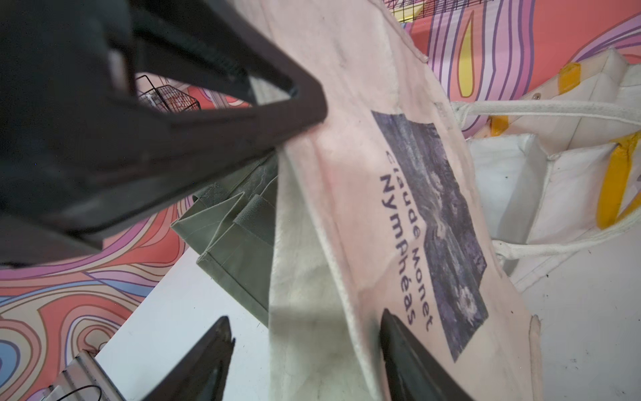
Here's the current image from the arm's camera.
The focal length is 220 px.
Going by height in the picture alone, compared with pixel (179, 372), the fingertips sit higher.
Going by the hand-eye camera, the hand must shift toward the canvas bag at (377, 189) up.
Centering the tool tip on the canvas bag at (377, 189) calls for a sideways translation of 32 millimeters to the right.
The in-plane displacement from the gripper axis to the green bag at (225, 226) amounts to 103 millimeters to the left and 58 millimeters down.
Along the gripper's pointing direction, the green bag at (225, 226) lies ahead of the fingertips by 165 millimeters.
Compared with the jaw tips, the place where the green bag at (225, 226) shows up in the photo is higher.
